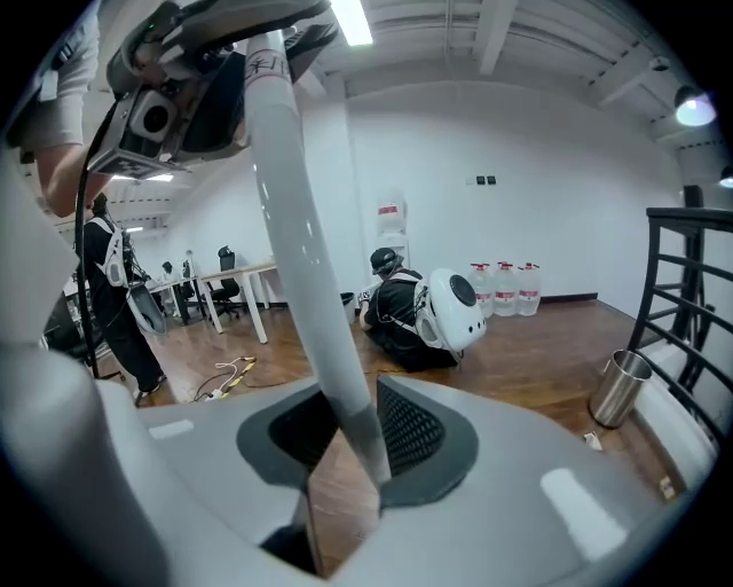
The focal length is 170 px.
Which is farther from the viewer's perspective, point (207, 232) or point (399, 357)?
point (207, 232)

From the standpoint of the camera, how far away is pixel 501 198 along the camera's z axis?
1381 millimetres

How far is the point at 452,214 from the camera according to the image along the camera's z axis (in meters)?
1.595

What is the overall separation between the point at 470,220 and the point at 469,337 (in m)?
1.416

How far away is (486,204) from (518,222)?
0.403 m

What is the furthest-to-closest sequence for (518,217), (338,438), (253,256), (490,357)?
(253,256)
(518,217)
(490,357)
(338,438)

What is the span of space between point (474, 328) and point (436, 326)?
0.174 metres

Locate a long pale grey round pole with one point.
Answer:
(301, 265)

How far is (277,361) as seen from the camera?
4.088 feet

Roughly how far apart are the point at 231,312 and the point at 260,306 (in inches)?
21.23

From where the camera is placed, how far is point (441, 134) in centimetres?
137.0

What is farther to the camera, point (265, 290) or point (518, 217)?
point (265, 290)

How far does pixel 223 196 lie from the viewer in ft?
7.878

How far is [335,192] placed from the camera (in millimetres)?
1671

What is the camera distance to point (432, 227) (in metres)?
1.698

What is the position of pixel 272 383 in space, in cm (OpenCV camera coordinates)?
(-60.9, 64.9, 100.6)

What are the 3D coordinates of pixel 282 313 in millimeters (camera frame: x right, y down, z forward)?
(-1151, 375, 2351)

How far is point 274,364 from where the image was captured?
48.04 inches
